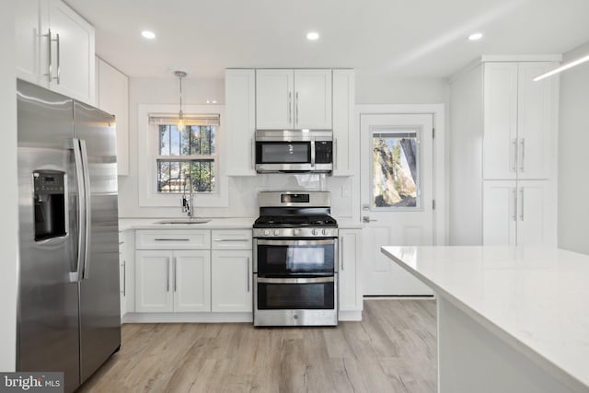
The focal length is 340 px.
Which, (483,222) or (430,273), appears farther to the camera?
(483,222)

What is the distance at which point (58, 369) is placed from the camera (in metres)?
1.81

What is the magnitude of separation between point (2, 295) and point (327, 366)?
1.87 metres

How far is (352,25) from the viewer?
254 centimetres

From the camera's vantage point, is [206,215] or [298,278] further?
[206,215]

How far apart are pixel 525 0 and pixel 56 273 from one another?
3195 mm

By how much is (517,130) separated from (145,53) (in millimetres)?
3407

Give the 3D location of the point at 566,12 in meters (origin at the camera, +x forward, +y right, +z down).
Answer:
(2.37, 1.87, -1.27)

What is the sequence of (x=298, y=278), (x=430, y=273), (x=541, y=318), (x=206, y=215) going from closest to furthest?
(x=541, y=318)
(x=430, y=273)
(x=298, y=278)
(x=206, y=215)

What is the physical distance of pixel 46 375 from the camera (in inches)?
67.4

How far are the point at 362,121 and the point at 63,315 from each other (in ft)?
10.3

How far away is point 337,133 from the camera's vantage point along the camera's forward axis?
3.38 m

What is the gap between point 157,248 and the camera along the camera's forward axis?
123 inches

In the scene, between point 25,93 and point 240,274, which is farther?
point 240,274

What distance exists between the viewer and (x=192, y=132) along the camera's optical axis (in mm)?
3814

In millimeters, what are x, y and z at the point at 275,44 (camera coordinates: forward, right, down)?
(2855, -156, -1257)

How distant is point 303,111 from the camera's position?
3363 millimetres

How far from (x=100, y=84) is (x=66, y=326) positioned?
2.21 meters

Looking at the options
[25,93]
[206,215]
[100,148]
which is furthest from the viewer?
[206,215]

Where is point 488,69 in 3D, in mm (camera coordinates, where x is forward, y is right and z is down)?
(3113, 1749, -1146)

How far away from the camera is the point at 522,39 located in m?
2.77

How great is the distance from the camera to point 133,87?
3723 millimetres

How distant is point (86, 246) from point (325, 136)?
219 cm
